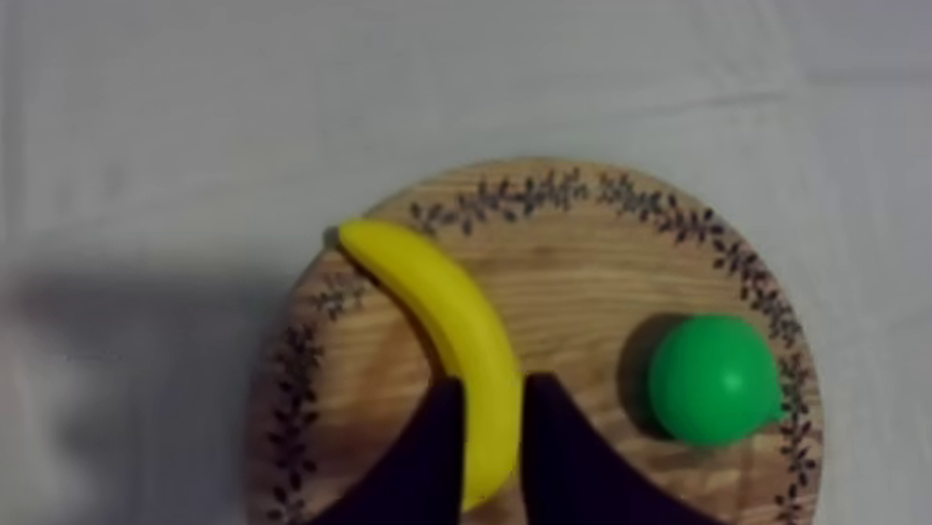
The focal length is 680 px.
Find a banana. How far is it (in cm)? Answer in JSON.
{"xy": [401, 257], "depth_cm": 30.9}
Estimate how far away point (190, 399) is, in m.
0.314
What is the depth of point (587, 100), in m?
0.394
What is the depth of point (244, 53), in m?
0.354
